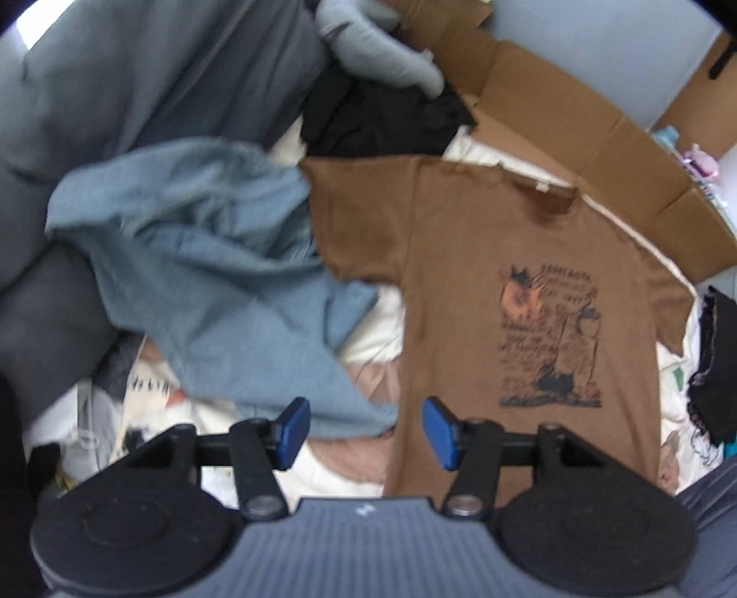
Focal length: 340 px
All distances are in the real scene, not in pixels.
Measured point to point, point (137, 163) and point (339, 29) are 37.2 cm apart.
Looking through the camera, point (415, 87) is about 46.8 cm away.
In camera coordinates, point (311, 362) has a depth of 38.0 cm.
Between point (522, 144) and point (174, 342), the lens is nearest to point (174, 342).
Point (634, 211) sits 54.9 cm from the camera.
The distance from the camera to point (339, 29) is 38.4 cm.
